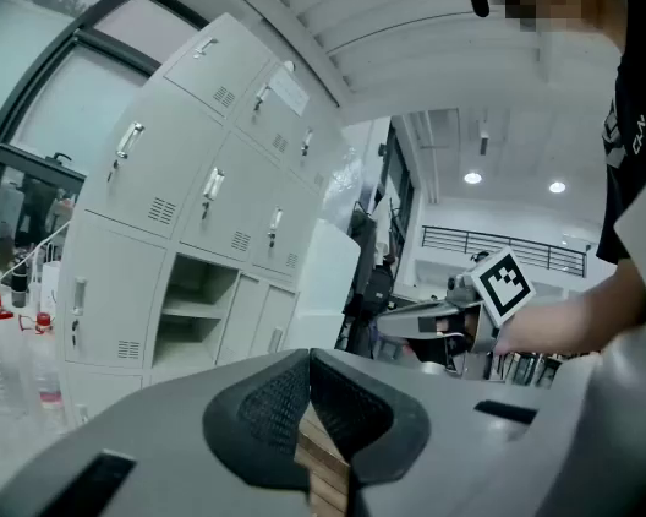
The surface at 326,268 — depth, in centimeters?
about 112.2 centimeters
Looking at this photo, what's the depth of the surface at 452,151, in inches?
about 186.2 inches
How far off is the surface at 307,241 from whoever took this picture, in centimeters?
about 100.8 centimeters
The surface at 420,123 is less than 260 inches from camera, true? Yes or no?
yes
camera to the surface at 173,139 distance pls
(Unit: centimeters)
about 41.3 centimeters
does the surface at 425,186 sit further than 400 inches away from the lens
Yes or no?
no
